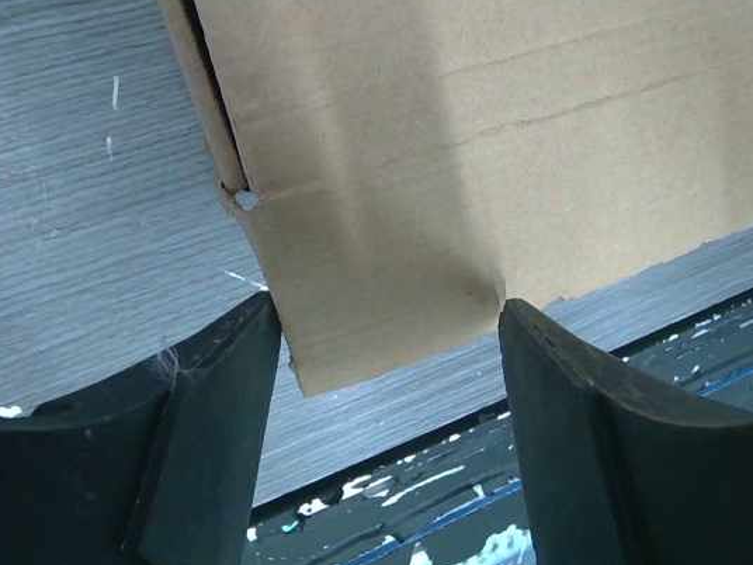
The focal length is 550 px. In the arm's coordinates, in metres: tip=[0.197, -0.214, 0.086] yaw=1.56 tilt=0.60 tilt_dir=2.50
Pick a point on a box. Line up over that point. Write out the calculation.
Box: at (472, 103)
Spot straight below the gripper: (385, 298)
Gap right in the image: about 0.021 m
Gap up in the image: about 0.051 m
Image right, in the arm's axes = (cos(yaw), sin(yaw)) = (cos(1.56), sin(1.56)) = (0.011, 1.000)
Image up, in the arm's axes = (-sin(yaw), cos(yaw)) = (-1.000, 0.011)
Move = gap right * image right + gap up * image up = 0.021 * (0.011, 1.000) + 0.051 * (-1.000, 0.011) = (-0.051, 0.022) m
Target = tip + move = (0.197, -0.214) + (-0.051, 0.022) = (0.146, -0.192) m
Distance to move = sqrt((-0.051)^2 + 0.022^2) = 0.056 m
Lined up to begin with (within 0.02 m)? 0.056 >= 0.02, so no
